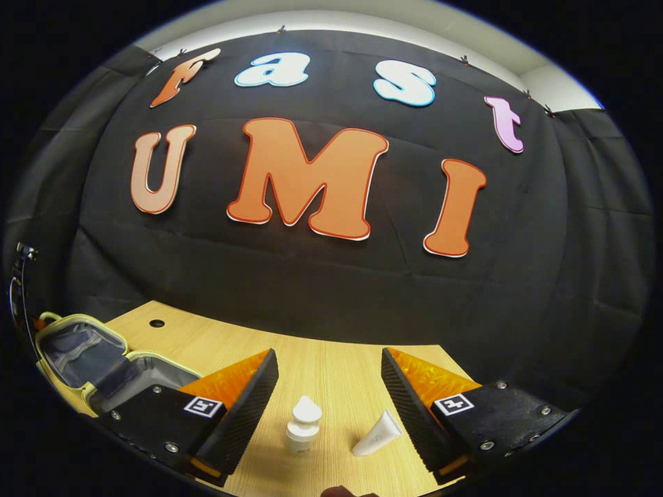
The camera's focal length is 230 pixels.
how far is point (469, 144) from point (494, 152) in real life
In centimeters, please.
~9.6 cm
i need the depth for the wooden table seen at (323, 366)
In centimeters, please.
~49.0 cm
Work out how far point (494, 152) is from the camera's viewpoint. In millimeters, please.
~455 mm
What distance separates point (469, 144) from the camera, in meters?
~0.455 m
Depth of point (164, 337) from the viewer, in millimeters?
~421 mm
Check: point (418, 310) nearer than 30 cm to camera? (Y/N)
N
